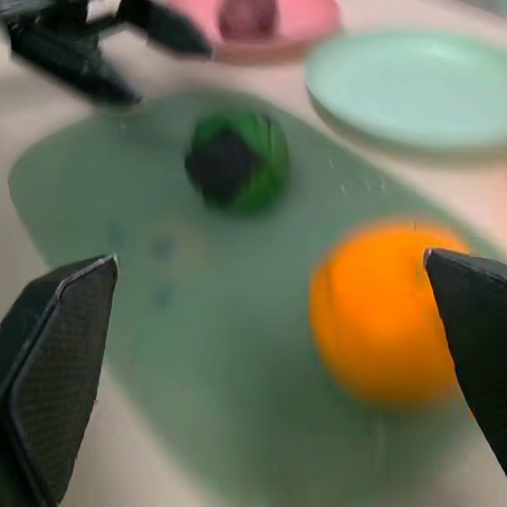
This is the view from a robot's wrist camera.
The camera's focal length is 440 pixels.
Operator: If I'm looking through this camera, how far away is the green ball at [238, 166]? (in centimetres)
Robot: The depth is 23.5 centimetres.
Operator: If I'm looking through this camera, how far away is the orange ball at [376, 325]? (in centimetres)
Robot: The depth is 15.5 centimetres.
Operator: the green ball at [238, 166] how wide
(in centimetres)
Robot: It's about 5.8 centimetres across.
